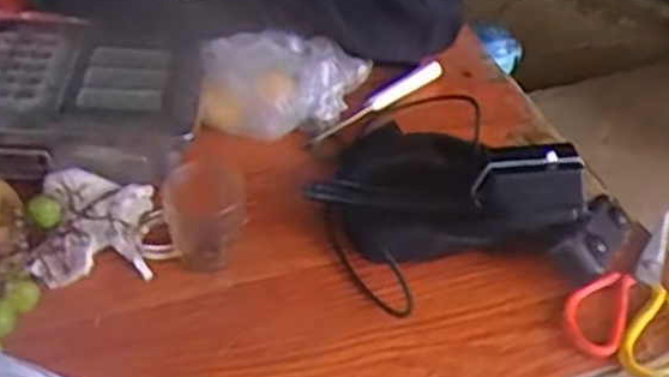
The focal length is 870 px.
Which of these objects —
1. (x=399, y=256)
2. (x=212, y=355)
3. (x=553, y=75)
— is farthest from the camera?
(x=553, y=75)

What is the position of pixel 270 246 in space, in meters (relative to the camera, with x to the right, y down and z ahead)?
(-0.057, 0.052, 0.779)

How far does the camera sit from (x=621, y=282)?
74.5cm

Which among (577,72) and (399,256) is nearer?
(399,256)

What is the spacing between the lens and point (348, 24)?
0.863m

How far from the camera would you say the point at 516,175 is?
2.379 ft

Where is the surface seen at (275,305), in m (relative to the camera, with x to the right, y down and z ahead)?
(-0.048, 0.095, 0.713)

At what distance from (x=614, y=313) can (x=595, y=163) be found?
587 mm

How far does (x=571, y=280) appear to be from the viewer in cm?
73.0

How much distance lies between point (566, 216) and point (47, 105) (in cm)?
46.9

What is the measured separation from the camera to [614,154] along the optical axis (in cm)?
130.9

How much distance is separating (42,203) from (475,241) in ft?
1.179

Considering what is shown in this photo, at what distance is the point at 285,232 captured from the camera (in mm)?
796

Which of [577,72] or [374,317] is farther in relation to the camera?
[577,72]

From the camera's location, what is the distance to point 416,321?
27.98 inches

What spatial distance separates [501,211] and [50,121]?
1.286 ft

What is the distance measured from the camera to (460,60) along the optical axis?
3.173 ft

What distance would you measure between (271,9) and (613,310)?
40.6cm

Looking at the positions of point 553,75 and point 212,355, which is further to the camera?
point 553,75

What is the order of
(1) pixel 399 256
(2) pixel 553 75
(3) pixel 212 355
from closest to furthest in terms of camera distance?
1. (3) pixel 212 355
2. (1) pixel 399 256
3. (2) pixel 553 75

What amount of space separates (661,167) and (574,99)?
0.184m

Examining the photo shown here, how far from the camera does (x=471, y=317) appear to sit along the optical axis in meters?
0.725

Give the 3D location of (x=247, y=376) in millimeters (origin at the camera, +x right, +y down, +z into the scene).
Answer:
(-66, 144, 670)
